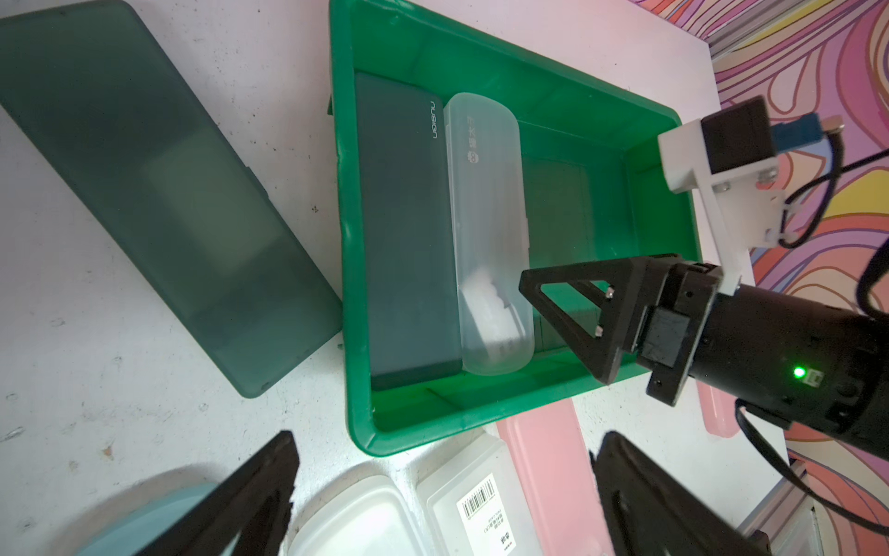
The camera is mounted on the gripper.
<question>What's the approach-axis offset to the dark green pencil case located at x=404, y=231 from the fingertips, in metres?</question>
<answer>0.138 m.</answer>
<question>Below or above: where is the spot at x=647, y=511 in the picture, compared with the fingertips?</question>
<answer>Below.</answer>
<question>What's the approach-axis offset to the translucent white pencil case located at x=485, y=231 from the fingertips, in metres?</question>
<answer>0.174 m.</answer>
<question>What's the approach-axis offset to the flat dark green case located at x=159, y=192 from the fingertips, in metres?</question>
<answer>0.096 m.</answer>
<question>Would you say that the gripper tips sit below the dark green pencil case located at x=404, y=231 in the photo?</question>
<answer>Yes.</answer>
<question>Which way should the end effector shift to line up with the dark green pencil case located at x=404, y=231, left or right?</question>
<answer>Left.</answer>
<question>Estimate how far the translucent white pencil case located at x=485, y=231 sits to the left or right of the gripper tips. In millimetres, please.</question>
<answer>Right 32 mm.</answer>
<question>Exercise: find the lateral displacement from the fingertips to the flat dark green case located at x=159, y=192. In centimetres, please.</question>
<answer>Left 14.6 cm.</answer>
